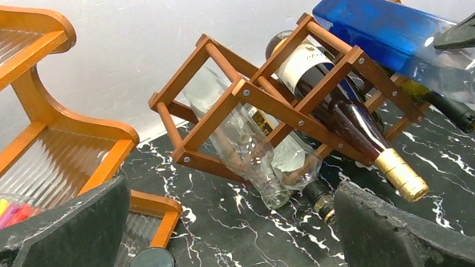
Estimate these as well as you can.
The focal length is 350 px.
1. Is pulling the small bottle at (239, 141) to the right in the photo a way to move it away from the wine bottle at (341, 111)? Return JSON.
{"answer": "no"}
2. Judged from the camera's view, is the sentence 'the wine bottle at (341, 111) is not on the gripper's right' true or false? Return JSON.
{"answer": "false"}
